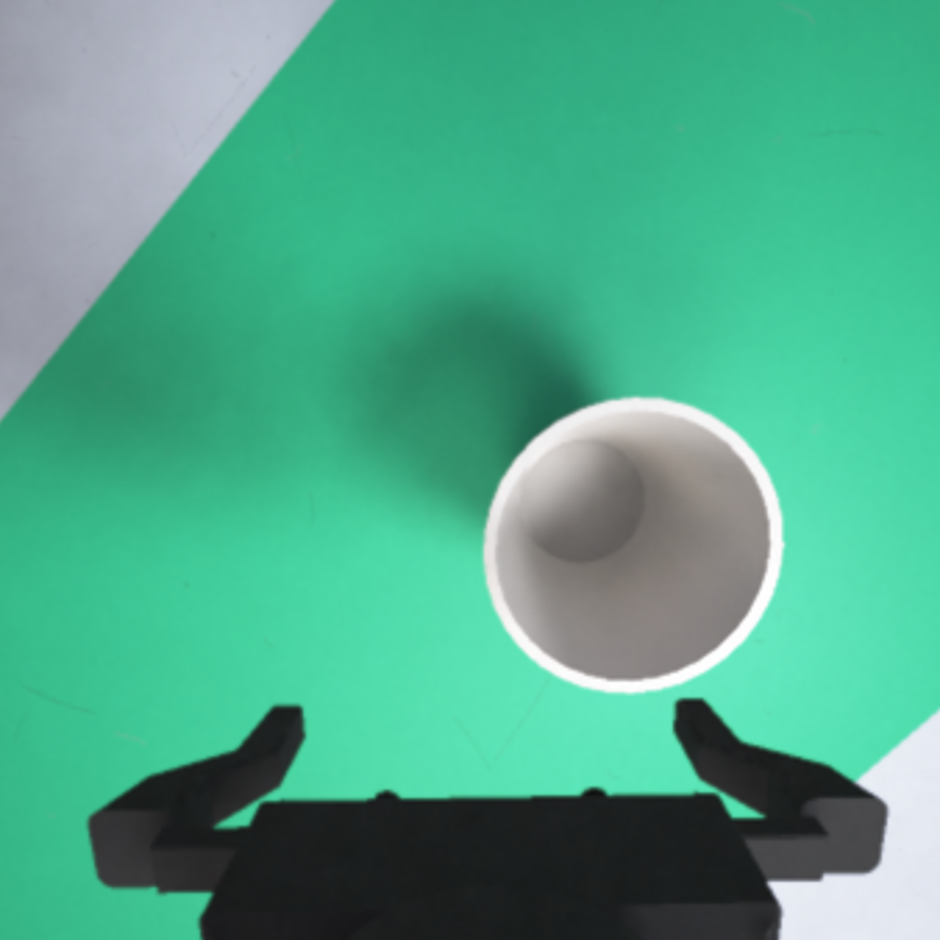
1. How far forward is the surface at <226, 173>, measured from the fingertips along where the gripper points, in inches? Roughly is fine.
Roughly 6 in
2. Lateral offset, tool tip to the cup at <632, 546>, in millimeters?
Right by 58 mm
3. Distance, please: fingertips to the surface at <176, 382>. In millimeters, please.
Roughly 201 mm
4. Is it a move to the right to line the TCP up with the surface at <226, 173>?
Nope
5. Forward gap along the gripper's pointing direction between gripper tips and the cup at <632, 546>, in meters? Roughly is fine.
Roughly 0.13 m
